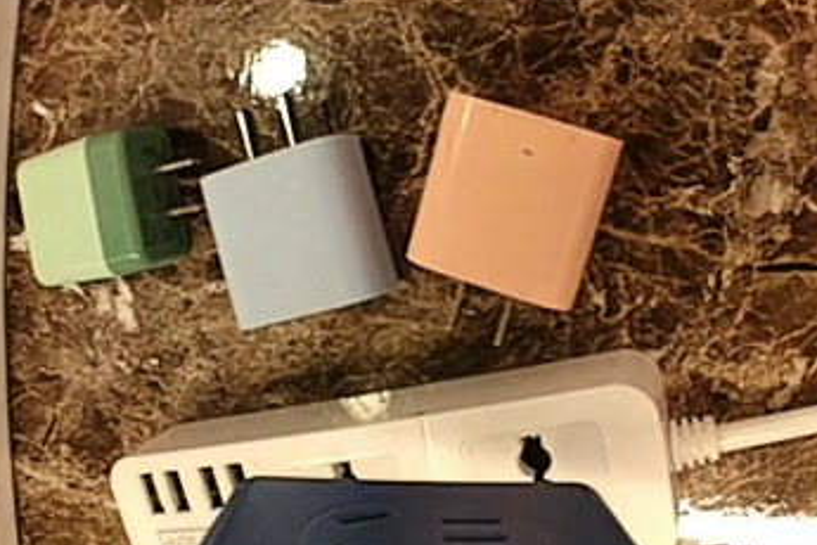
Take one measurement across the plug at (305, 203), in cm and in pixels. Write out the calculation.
Physical span: about 4.3 cm
Opposite edges: (211, 230), (371, 185)
Span in the image = sqrt((371 - 211)^2 + (230 - 185)^2) = 166 px
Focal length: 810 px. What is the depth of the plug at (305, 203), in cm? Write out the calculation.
Distance from the camera = focal length * physical span / span in the image = 810 * 4.3 / 166 = 21.0 cm
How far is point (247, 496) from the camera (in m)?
0.113
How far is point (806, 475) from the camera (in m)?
0.200
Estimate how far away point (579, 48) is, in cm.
19.7
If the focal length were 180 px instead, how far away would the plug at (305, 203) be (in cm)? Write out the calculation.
Distance from the camera = focal length * physical span / span in the image = 180 * 4.3 / 166 = 4.7 cm
